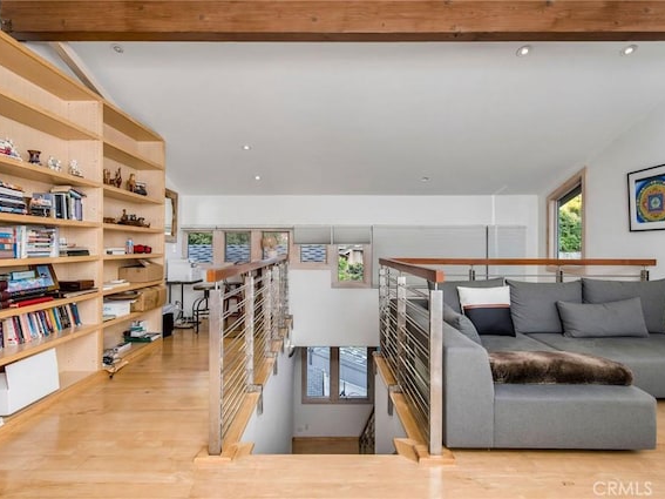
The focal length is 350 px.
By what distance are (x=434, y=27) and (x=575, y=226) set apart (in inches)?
161

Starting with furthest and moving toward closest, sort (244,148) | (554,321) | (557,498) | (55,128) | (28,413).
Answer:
1. (244,148)
2. (554,321)
3. (55,128)
4. (28,413)
5. (557,498)

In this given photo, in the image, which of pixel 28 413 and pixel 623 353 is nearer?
pixel 28 413

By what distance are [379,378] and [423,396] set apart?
3.74ft

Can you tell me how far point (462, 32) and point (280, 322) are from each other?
324 centimetres

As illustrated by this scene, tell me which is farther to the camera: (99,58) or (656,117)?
(656,117)

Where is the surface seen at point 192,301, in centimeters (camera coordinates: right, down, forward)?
(-210, 77, 512)

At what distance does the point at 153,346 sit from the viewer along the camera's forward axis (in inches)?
139

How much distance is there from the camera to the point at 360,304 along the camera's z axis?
5138mm

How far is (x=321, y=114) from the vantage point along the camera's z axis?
3.57 m

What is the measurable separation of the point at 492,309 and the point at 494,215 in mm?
3093

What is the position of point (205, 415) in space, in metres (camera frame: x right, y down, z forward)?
(-0.79, 1.03, 2.13)

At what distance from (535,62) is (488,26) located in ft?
3.03

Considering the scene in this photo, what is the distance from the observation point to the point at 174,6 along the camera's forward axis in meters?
2.32

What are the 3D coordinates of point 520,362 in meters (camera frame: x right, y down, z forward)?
(1.03, 0.62, 1.93)

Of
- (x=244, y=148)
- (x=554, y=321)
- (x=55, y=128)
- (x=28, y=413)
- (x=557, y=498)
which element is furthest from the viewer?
(x=244, y=148)

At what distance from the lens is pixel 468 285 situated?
3273 mm

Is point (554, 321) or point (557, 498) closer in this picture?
point (557, 498)

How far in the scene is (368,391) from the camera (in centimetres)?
573

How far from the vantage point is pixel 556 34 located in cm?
246

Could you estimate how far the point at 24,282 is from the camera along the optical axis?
2.28 m

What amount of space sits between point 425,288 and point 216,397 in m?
3.81

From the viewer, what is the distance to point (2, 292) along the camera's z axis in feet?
6.73
